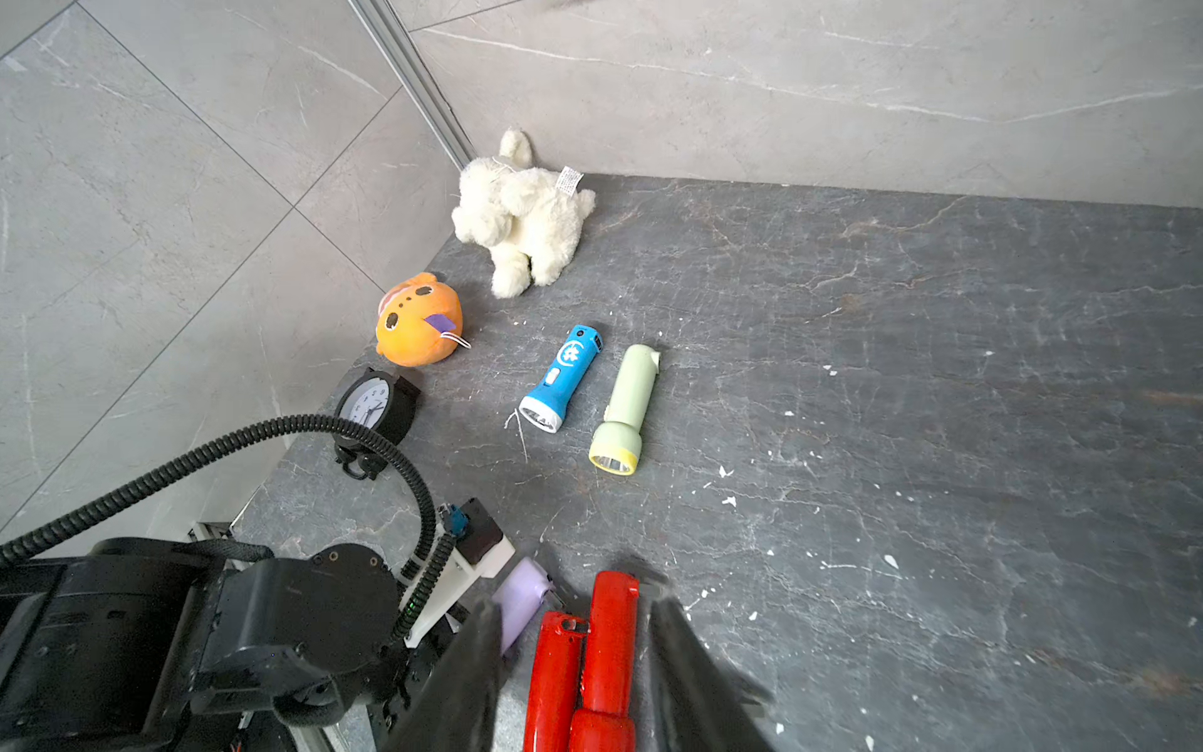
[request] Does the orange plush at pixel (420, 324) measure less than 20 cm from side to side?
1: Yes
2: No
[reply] 1
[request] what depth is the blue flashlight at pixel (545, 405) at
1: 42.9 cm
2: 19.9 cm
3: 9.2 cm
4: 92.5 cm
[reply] 1
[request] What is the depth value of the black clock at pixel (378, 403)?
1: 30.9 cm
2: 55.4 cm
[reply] 2
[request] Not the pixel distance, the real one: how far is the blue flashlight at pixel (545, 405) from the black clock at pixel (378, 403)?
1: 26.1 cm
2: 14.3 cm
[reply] 1
